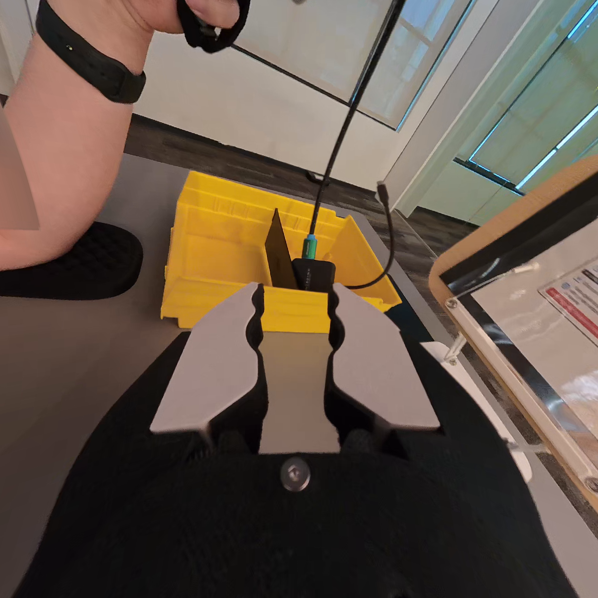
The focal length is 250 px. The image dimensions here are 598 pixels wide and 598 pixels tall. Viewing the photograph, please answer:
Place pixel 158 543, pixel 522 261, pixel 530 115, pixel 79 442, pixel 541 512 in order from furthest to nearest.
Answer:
pixel 530 115
pixel 541 512
pixel 522 261
pixel 79 442
pixel 158 543

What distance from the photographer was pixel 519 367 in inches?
10.54

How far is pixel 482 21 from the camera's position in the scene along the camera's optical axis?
2.327 metres

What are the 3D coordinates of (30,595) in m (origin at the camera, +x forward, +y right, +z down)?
(0.040, -0.042, 0.047)

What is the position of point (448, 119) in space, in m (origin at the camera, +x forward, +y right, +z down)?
(2.625, 1.559, -1.882)

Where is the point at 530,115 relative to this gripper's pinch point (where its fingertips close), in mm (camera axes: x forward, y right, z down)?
(3180, 3070, -2430)

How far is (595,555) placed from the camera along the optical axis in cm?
32.6

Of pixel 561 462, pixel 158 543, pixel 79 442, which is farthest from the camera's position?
pixel 561 462

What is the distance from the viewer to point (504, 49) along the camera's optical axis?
7.216ft

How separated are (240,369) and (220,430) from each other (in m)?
0.018

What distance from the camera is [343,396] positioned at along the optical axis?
7.0 centimetres

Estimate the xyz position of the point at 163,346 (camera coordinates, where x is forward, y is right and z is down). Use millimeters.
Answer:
(283, -153, 54)

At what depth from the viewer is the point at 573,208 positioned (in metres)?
0.273

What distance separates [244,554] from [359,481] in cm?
2.3

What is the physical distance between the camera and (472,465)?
5.5 cm

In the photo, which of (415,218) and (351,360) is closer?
(351,360)

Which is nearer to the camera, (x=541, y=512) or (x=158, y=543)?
(x=158, y=543)

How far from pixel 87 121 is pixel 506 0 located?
372.9 centimetres

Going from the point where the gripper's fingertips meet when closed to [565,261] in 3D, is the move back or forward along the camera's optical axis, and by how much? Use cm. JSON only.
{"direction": "forward", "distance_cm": 12.2}

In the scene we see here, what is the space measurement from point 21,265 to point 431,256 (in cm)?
320.2

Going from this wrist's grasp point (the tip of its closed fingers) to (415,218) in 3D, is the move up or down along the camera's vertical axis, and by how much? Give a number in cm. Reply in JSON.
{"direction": "up", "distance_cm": 114.7}

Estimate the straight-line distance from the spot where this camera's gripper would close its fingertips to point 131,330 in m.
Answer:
0.235

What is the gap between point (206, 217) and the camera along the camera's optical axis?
404 mm

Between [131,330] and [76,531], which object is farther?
[131,330]

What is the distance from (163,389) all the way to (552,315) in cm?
36.0

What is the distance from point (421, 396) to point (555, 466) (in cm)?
217.5

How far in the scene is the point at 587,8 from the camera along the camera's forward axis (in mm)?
2584
